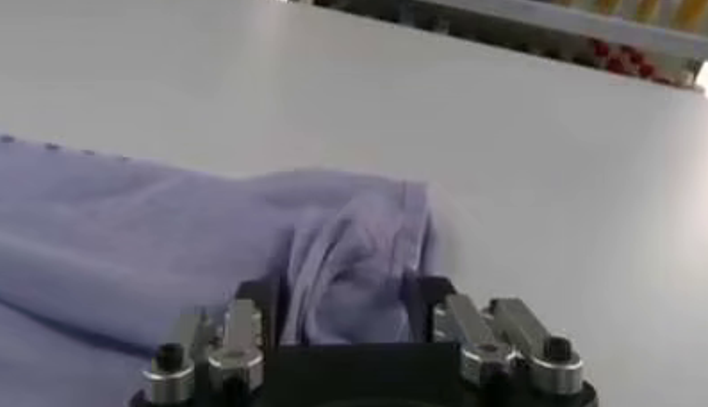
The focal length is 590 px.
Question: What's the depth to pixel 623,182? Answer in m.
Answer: I'd estimate 0.380 metres.

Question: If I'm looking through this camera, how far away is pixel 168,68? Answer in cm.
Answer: 37.4 centimetres.

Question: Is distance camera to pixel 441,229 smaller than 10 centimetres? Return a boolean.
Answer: false

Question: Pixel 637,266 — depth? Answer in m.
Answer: It's 0.310 metres away.

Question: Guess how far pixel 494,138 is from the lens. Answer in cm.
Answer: Roughly 39.4 centimetres.

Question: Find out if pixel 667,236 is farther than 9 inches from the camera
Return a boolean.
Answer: true

